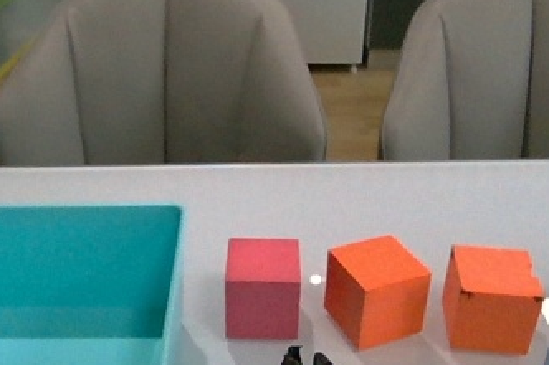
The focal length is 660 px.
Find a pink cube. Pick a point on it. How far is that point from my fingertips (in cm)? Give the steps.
Where the fingertips would meet: pixel (285, 352), depth ~ 10.2 cm
Pink cube: pixel (263, 270), depth ~ 51.1 cm
Forward = object depth - fingertip depth = 51.1 - 10.2 = 40.9 cm
Right of the fingertips ~ 1.9 cm
Down from the fingertips ~ 2.3 cm
Distance = sqrt(forward**2 + right**2 + down**2) = sqrt(40.9**2 + 1.9**2 + 2.3**2) = 41.0 cm
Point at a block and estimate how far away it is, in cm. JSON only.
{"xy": [377, 289], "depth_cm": 48.9}
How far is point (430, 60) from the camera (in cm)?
93.9
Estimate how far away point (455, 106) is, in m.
0.96
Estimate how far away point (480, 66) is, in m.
0.95
